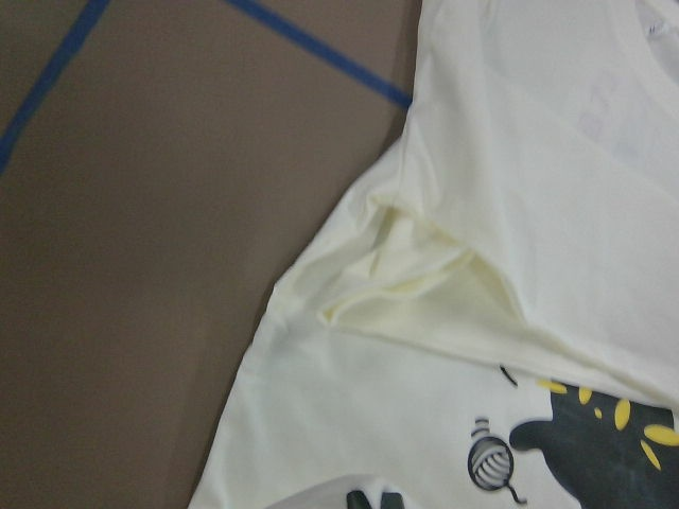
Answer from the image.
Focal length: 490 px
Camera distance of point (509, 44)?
Approx. 0.342 m.
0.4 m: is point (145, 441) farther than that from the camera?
No.
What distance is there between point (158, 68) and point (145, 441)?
Approx. 0.207 m.
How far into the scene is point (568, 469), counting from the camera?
Approx. 0.304 m.
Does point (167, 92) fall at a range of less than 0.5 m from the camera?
Yes.
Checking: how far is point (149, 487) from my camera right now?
Approx. 0.253 m.
